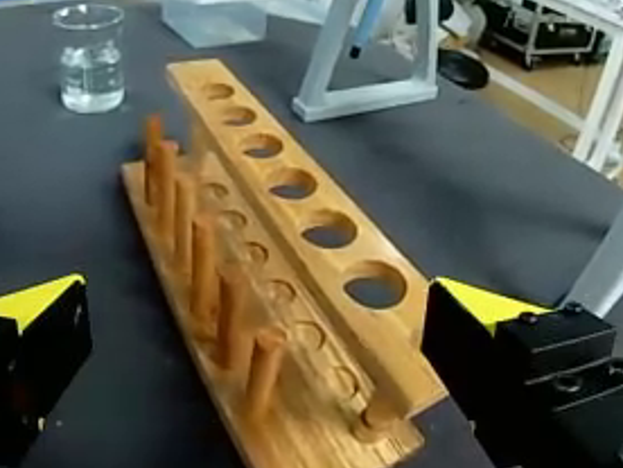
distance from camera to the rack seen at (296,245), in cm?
17.0 centimeters
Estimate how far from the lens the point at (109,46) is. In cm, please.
34.6 centimeters
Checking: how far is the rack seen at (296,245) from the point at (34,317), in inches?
4.0 inches
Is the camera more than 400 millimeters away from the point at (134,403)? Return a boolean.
False
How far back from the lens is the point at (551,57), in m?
3.244 meters
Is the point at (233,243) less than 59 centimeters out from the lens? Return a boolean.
True
